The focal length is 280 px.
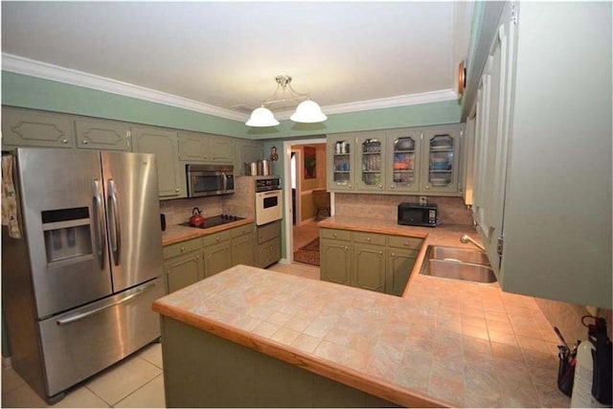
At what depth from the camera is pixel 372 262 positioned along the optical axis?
329cm

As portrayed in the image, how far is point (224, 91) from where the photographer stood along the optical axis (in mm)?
2961

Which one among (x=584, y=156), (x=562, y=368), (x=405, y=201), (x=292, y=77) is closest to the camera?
(x=584, y=156)

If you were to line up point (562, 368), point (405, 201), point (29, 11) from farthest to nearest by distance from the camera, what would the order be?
point (405, 201), point (29, 11), point (562, 368)

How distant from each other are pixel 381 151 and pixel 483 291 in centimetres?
224

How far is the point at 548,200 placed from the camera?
2.32 ft

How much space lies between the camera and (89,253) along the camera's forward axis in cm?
211

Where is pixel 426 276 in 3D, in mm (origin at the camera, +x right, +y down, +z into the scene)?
(797, 477, 1847)

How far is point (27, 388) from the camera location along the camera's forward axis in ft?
6.81

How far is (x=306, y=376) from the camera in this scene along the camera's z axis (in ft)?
3.69

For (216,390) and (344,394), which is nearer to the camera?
(344,394)

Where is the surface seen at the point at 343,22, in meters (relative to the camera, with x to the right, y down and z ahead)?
(0.22, -1.08, 1.65)

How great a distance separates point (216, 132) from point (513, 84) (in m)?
3.48

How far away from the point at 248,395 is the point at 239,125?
11.6ft

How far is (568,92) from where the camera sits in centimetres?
67

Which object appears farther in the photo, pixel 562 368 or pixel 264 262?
pixel 264 262

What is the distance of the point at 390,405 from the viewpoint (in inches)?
39.1

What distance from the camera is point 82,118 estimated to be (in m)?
2.41

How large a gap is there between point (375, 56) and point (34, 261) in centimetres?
279

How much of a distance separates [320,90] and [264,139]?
169 cm

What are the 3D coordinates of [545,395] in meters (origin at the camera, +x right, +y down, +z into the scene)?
(0.75, 0.60, 0.87)

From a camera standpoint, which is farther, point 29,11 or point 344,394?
point 29,11

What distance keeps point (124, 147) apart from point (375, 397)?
2953 mm
